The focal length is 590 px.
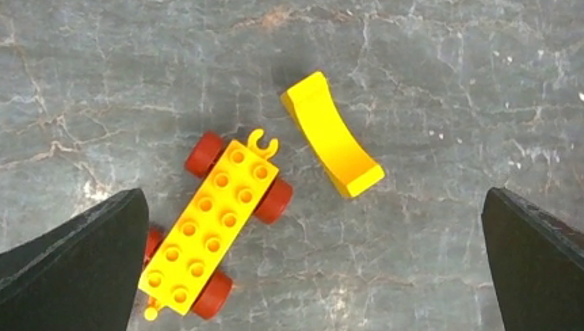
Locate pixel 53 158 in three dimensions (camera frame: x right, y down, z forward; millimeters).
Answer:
(-136, -5, 344)

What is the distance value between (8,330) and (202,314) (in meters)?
0.257

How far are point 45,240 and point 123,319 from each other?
0.033m

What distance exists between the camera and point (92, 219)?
0.123 meters

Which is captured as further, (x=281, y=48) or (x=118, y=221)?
(x=281, y=48)

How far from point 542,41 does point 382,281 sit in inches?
8.10

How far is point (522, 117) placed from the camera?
40.2 centimetres

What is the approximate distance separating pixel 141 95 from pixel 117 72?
0.065ft

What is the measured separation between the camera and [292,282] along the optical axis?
0.366 m

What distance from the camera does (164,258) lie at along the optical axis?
1.056 ft

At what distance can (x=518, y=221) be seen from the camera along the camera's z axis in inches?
4.82

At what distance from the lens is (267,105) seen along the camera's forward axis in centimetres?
36.9

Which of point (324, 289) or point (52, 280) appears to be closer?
point (52, 280)

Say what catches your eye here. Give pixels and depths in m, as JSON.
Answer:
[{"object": "yellow block", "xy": [213, 231], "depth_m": 0.330}]

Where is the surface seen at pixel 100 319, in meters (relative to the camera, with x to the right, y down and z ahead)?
(-0.038, 0.030, 0.120)

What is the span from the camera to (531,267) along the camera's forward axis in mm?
115

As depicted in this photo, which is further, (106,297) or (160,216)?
(160,216)

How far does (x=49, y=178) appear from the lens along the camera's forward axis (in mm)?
343
